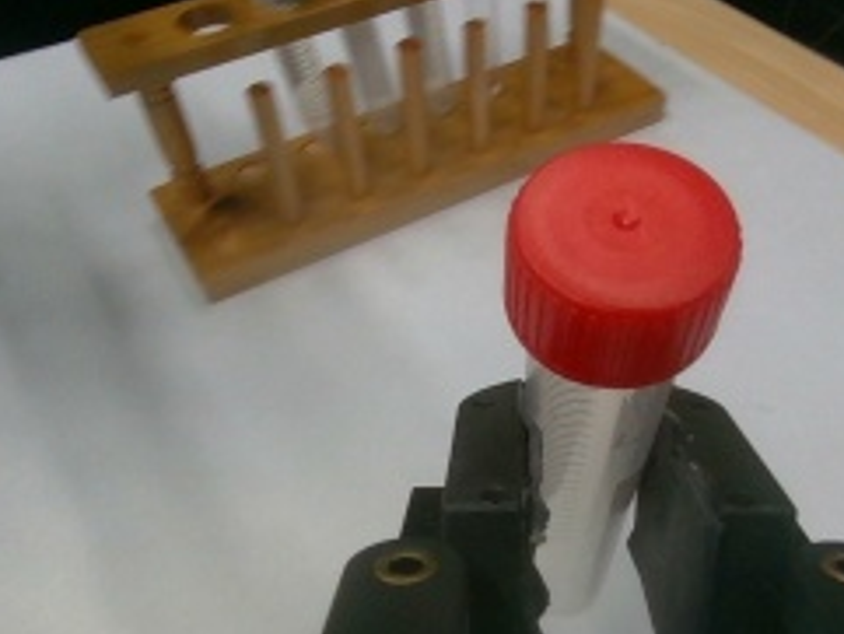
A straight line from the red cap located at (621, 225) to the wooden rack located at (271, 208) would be 30 cm long.
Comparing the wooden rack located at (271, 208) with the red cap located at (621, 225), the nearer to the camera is the red cap.
